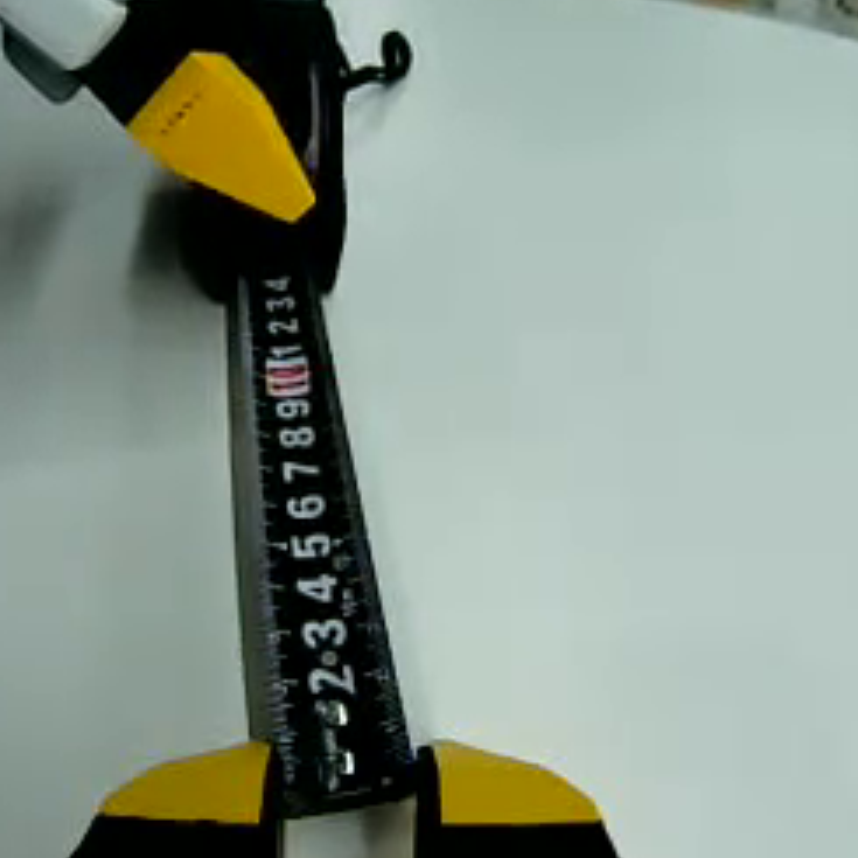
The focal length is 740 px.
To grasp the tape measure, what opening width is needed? Roughly 2.5 centimetres.
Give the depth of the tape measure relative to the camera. Roughly 12.4 centimetres.
